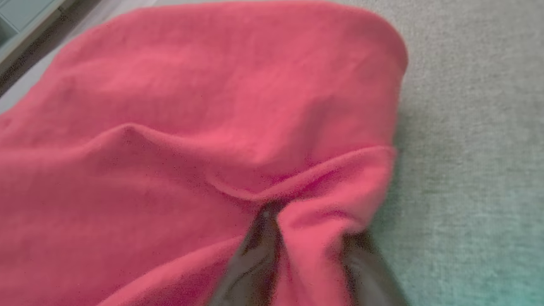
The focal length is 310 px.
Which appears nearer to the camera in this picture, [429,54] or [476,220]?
[476,220]

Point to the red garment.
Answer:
(151,122)

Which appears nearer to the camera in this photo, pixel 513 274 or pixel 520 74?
pixel 513 274

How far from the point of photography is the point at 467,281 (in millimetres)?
64

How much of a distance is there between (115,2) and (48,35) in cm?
56.3

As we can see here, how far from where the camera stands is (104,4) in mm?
2241

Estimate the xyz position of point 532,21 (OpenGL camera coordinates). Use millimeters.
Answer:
(86, 44, -98)

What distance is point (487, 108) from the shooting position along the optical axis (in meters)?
0.086

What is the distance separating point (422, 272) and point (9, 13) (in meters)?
2.469

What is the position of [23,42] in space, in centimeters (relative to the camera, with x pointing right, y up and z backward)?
(-140.4, 62.3, -192.4)

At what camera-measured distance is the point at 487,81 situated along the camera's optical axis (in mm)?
91

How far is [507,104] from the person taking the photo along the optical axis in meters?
0.084

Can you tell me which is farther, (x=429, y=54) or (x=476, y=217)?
(x=429, y=54)

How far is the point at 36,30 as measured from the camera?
6.559 ft

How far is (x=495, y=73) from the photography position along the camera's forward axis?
0.301ft

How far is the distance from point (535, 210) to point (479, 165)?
1.7 cm

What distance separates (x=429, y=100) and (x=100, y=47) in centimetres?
12.6

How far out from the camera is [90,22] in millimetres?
2069
